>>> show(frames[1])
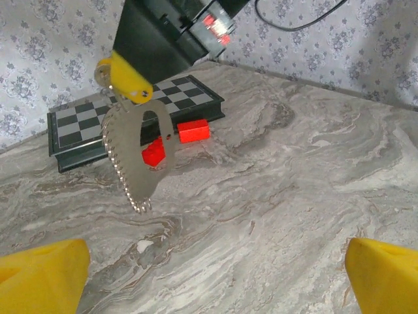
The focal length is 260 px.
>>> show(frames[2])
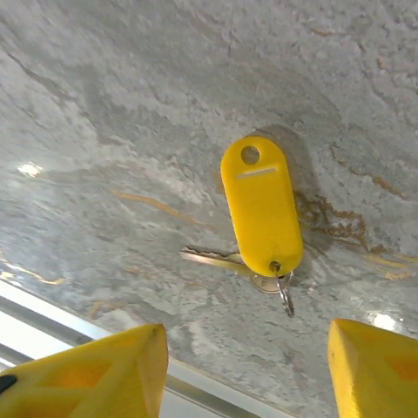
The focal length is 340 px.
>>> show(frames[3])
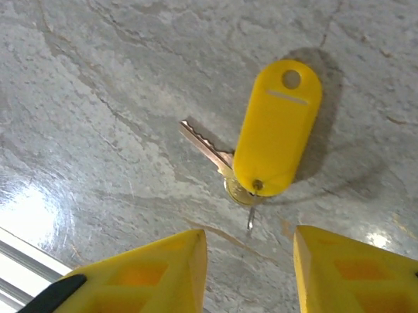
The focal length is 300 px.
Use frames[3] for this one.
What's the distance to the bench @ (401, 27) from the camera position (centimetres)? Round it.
9
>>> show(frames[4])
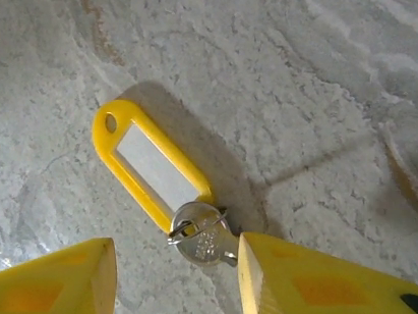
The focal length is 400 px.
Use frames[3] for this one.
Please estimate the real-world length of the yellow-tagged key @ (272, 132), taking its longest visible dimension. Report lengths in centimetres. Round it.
5
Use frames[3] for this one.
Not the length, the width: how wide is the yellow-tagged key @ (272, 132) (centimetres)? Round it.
2
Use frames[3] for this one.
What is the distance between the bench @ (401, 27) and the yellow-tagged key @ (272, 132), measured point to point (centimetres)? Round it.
5
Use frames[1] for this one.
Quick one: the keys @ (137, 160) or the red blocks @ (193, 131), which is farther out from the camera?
red blocks
